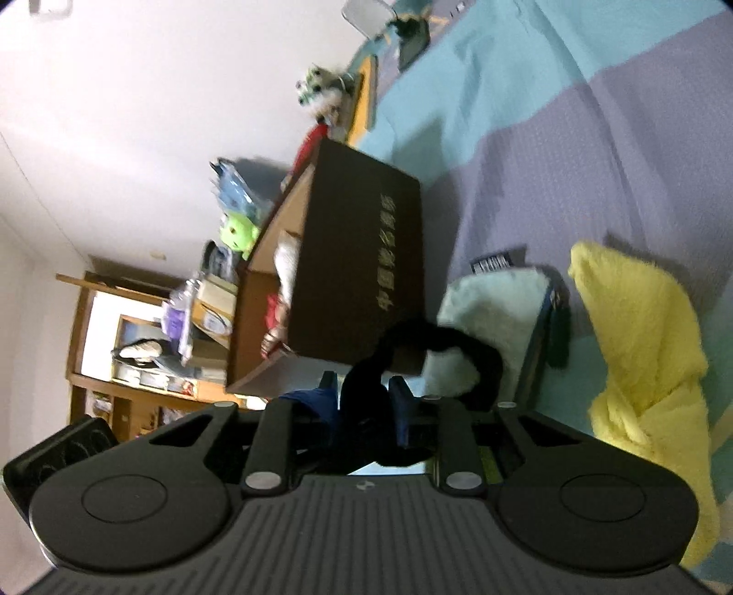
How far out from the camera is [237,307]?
498 millimetres

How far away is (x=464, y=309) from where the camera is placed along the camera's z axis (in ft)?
0.68

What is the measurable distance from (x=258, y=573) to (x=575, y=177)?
221mm

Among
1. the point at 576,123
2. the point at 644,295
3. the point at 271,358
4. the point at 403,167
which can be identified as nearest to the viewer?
the point at 644,295

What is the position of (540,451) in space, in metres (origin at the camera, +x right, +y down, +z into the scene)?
(0.040, 0.035, 0.066)

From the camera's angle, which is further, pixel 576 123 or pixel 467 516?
pixel 576 123

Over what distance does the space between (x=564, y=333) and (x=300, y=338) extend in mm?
157

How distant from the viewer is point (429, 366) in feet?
0.72

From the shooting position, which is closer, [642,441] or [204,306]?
[642,441]

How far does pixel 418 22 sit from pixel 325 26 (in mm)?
189

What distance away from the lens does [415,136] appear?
1.136ft

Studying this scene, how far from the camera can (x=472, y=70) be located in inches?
10.53

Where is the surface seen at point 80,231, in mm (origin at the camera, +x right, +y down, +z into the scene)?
(-1558, -370, 1343)

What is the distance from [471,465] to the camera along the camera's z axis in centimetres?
6.6

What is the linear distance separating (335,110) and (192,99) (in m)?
0.37

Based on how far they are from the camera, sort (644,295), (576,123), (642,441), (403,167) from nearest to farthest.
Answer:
(642,441) < (644,295) < (576,123) < (403,167)

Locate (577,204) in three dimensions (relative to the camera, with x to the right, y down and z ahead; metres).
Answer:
(0.121, -0.054, 0.163)

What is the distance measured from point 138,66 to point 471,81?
0.75 m

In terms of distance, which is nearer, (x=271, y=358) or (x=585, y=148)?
(x=585, y=148)

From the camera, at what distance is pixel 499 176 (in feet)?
0.73

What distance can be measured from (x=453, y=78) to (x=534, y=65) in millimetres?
115

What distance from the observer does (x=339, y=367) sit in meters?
0.23

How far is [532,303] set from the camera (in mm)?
171
